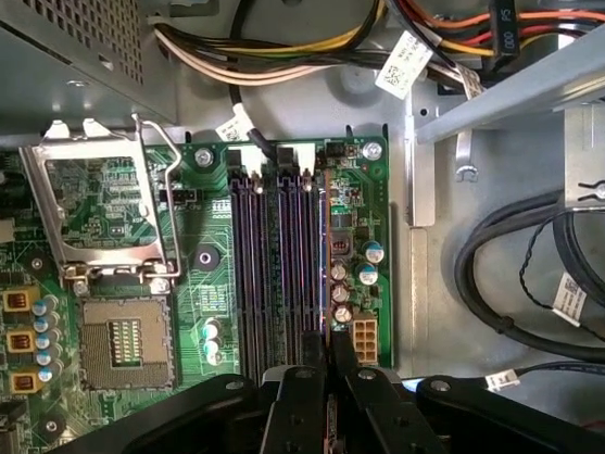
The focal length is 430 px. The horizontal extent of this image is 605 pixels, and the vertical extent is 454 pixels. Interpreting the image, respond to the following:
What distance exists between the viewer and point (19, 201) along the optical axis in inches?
7.16

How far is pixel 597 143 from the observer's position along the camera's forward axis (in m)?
0.143

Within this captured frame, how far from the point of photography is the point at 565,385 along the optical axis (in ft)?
0.665

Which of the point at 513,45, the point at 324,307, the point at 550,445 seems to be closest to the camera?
the point at 550,445

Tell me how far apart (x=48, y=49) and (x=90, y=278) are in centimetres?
11.5

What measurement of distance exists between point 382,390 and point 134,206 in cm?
12.9

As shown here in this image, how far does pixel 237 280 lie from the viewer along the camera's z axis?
18.2 cm

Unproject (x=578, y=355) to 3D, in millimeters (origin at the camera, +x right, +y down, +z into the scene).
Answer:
(118, 55, 182)

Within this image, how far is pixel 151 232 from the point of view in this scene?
0.183m

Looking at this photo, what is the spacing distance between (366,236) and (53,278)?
138 mm

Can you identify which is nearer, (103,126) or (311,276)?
(103,126)

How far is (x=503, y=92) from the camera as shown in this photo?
0.106 m

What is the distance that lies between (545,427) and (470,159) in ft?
0.438

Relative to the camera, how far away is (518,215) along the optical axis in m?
0.190

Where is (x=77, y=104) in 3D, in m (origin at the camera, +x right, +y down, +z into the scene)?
(-0.073, -0.039, 0.137)

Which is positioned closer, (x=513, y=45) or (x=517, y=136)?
(x=513, y=45)

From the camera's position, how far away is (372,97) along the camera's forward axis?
19.2 cm

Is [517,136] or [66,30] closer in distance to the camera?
[66,30]

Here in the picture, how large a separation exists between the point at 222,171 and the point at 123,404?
114 mm

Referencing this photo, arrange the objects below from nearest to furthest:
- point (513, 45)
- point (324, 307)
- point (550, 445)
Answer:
point (550, 445), point (513, 45), point (324, 307)

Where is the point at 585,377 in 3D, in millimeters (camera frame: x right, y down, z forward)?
(134, 71, 202)

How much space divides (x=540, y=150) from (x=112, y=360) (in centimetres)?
21.4

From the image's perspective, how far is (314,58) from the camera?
0.591 feet
